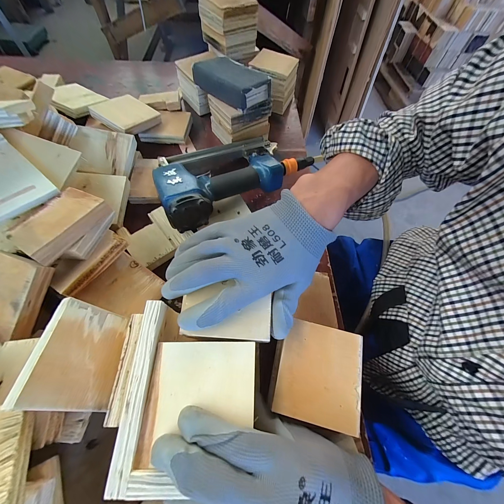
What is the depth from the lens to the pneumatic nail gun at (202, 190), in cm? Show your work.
Edges: (172, 228), (313, 157)
True size across the view: about 26.3 cm
Size in the image = sqrt((313 - 172)^2 + (228 - 157)^2) = 158 px
Focal length: about 220 px
Distance from the camera = focal length * true size / size in the image = 220 * 26.3 / 158 = 36.6 cm
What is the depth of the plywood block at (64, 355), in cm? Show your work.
Edges: (75, 298), (34, 410)
True size across the view: about 10.9 cm
Size in the image = sqrt((75 - 34)^2 + (410 - 298)^2) = 119 px
Distance from the camera = focal length * true size / size in the image = 220 * 10.9 / 119 = 20.2 cm
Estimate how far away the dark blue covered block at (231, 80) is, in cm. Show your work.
Edges: (191, 67), (270, 99)
True size across the view: about 15.4 cm
Size in the image = sqrt((270 - 191)^2 + (99 - 67)^2) = 85 px
Distance from the camera = focal length * true size / size in the image = 220 * 15.4 / 85 = 39.9 cm
